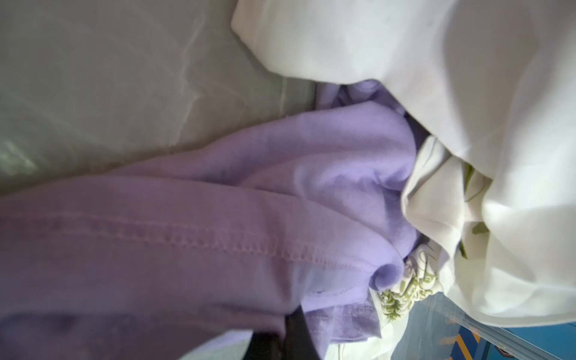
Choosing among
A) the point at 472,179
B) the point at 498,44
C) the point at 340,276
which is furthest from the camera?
the point at 472,179

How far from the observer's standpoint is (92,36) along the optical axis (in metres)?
0.06

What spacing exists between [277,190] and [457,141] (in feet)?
0.26

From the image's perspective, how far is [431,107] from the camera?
0.08m

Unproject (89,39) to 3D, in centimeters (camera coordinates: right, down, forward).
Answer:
(-5.8, -3.9, 6.1)

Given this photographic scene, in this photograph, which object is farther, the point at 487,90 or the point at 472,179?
the point at 472,179

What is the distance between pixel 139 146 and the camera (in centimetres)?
7.3

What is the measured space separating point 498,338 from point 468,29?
1.06 meters

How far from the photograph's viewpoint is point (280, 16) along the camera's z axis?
0.209 feet

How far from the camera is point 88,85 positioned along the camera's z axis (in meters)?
0.06

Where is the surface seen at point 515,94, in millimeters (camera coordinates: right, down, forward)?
(70, -23, 60)

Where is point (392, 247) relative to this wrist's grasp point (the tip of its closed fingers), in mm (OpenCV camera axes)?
(57, -18, 7)

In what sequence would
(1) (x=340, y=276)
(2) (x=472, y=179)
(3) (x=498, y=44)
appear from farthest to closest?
(2) (x=472, y=179), (1) (x=340, y=276), (3) (x=498, y=44)

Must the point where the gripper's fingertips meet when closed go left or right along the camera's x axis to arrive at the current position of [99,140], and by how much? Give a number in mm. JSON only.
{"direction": "left", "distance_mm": 59}

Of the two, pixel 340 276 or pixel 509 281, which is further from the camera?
pixel 509 281

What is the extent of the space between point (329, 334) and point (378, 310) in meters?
0.07

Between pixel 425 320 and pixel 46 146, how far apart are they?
0.53 m

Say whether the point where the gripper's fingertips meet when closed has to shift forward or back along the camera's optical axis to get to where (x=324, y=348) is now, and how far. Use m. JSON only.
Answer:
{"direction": "forward", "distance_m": 0.030}

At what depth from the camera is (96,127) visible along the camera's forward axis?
65 millimetres

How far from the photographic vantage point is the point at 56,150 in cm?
6.1

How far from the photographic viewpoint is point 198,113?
0.269ft

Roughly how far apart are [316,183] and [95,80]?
0.08 metres

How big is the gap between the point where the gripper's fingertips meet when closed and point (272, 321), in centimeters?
2.7

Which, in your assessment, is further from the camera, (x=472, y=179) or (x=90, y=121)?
(x=472, y=179)

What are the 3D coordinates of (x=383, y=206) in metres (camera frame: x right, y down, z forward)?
(0.052, 0.014, 0.102)

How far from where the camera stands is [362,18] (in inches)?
2.32
